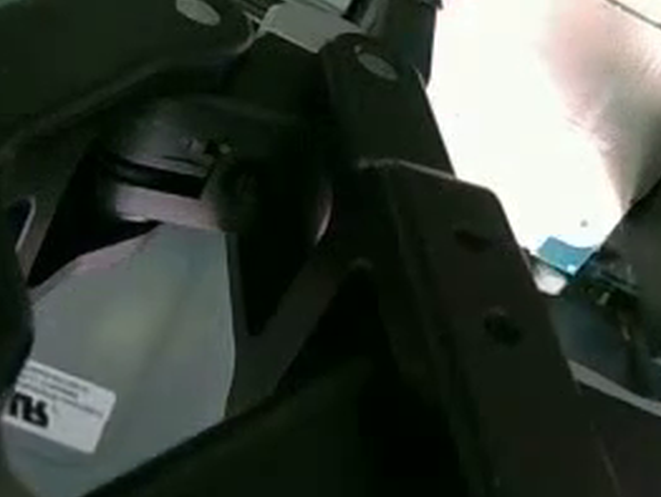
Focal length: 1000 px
Input: How far is point <190, 134> to point <647, 84> in centimetres?
Output: My estimate is 7.1 centimetres.
Input: Which object has the greater depth, point <490, 331> or point <311, 147>?
Output: Point <311, 147>, by depth.
Input: Report the depth value at point <293, 117>. Report lengths in centimetres.
Output: Somewhere near 11.0 centimetres.
Input: Report the depth value at point <573, 69>. Report lengths in centimetres.
Output: 14.2 centimetres, roughly.
Input: What distance separates point <281, 134> from the camera in centimetres?
Output: 11.0 centimetres, roughly.
Input: What's the range from the camera to point <647, 84> in centimetres?
Output: Depth: 14.2 centimetres.
Input: Depth reading at point <190, 134> in centimetres?
Output: I'd say 10.7 centimetres.
